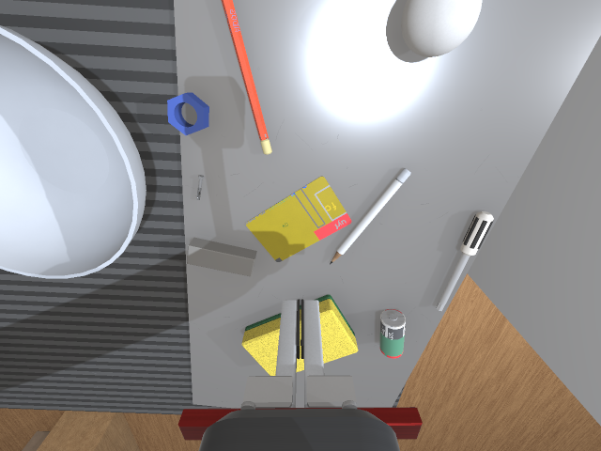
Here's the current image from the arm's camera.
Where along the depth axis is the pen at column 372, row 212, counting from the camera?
23.7 cm
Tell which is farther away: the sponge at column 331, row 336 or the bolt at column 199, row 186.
The sponge
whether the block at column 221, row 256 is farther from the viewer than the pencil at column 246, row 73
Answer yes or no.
Yes
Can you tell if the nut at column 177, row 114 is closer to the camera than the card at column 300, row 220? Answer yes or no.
Yes
